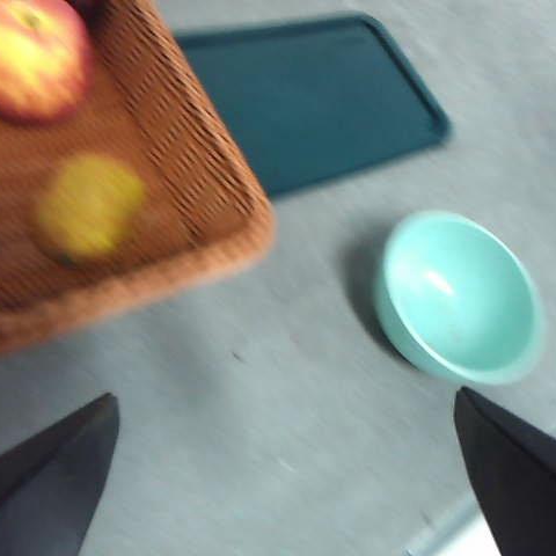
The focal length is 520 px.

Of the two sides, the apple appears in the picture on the left.
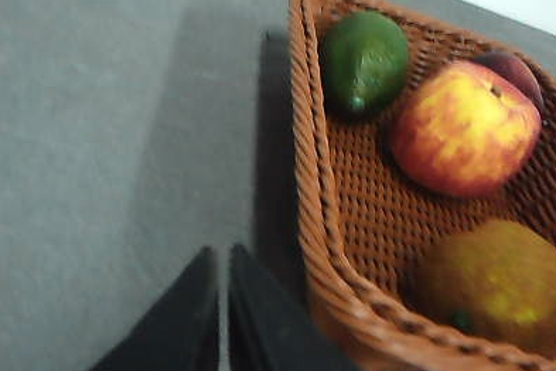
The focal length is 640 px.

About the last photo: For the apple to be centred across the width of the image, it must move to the left.
